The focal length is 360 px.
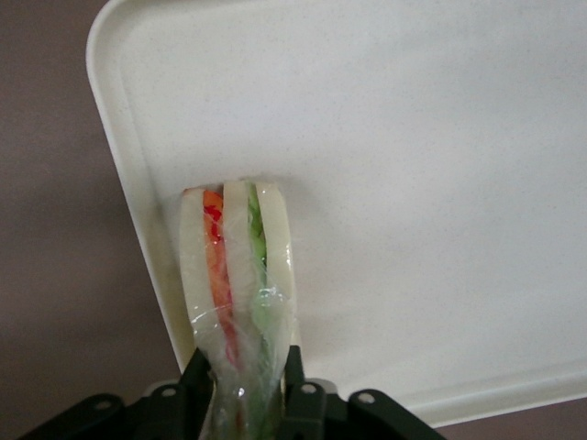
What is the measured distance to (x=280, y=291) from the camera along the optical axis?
0.15 metres

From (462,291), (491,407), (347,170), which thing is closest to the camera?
(347,170)

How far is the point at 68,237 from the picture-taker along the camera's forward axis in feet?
0.63

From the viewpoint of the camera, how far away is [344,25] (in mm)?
172

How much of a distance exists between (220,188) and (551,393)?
255 mm

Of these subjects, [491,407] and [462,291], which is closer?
[462,291]

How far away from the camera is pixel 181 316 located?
0.20m

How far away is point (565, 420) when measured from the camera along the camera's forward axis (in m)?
0.25

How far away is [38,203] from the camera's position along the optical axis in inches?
7.31

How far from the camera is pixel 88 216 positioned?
189 millimetres

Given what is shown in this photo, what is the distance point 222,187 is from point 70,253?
0.303 ft

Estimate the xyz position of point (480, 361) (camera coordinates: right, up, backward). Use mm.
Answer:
(120, -89, -229)

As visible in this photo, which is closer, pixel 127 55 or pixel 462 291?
pixel 127 55

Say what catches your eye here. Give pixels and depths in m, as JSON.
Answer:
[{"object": "sandwich", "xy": [236, 275], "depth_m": 0.148}]

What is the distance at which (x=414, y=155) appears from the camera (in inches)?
7.52

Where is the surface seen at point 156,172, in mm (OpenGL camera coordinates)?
(-72, 27, -183)

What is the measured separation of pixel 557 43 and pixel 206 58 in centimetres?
17.7

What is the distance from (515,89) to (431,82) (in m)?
0.05
